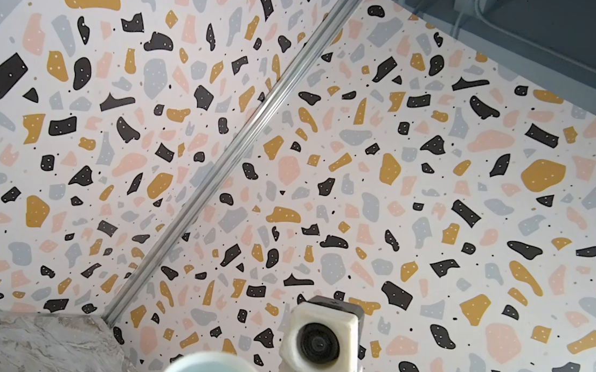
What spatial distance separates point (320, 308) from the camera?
184mm

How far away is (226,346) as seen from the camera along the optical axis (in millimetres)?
741

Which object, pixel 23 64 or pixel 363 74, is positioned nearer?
pixel 23 64

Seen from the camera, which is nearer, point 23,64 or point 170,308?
point 23,64

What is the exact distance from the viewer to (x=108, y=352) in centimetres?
65.5

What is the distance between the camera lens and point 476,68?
0.854 m

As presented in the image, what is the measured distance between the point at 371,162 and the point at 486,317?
0.341 metres

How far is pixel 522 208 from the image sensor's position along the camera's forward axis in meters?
0.759

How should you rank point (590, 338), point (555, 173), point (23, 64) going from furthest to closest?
point (555, 173) > point (590, 338) > point (23, 64)

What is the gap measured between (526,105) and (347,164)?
12.78 inches

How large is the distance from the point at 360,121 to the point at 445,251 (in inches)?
11.76

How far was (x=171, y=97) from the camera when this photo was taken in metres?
0.641

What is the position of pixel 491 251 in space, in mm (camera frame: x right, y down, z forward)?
(338, 119, 740)

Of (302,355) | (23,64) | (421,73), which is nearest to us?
(302,355)

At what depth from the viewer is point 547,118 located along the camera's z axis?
80.8 centimetres

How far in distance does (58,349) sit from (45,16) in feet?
1.633

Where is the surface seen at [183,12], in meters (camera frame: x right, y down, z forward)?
(-0.182, -0.248, 0.581)

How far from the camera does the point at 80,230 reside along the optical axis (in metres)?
0.605

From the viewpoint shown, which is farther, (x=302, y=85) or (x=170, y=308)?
(x=302, y=85)

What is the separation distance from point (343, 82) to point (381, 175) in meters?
0.216

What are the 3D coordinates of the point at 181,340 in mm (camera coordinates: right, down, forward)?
(-264, 331, 759)

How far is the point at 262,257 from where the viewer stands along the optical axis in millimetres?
793

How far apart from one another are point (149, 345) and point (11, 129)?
0.543m
